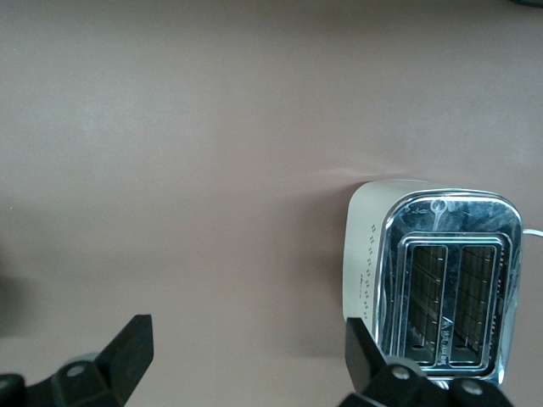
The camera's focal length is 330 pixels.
Looking at this photo, what's the depth of the toaster at x=433, y=253?
0.361 m
Horizontally speaking, is the toaster at x=433, y=253 right of the tool tip? (Y/N)
Y
